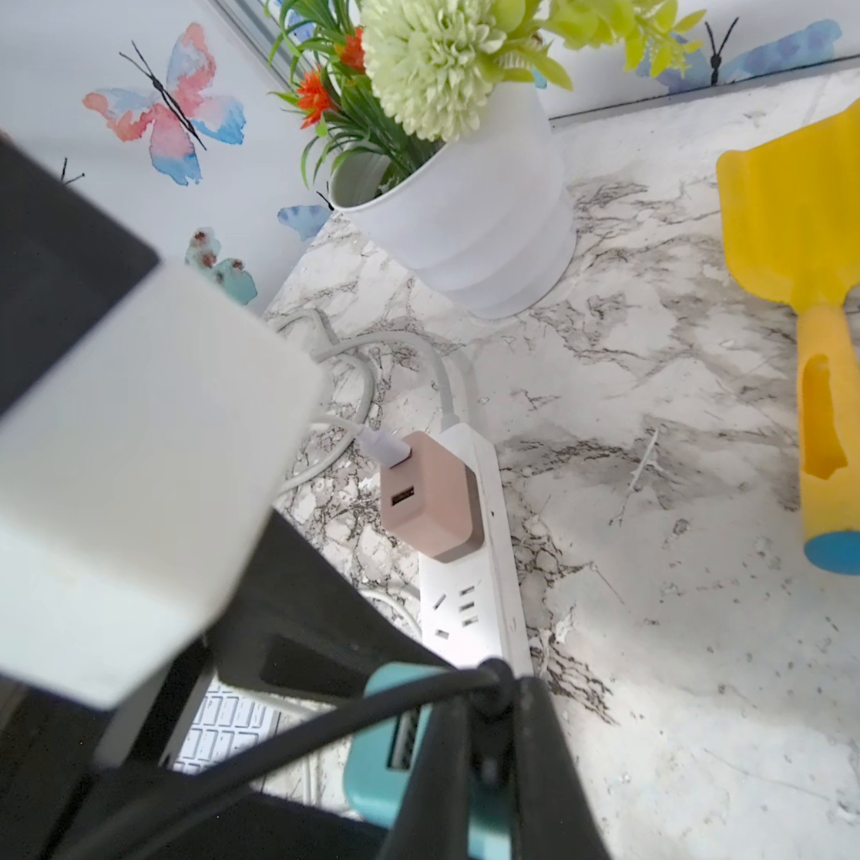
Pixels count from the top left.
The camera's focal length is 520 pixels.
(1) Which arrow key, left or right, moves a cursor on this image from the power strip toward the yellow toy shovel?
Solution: Right
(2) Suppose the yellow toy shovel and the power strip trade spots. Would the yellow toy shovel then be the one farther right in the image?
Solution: No
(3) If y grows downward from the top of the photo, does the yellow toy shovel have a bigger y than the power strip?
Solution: No
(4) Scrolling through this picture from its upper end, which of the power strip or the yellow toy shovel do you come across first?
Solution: The yellow toy shovel
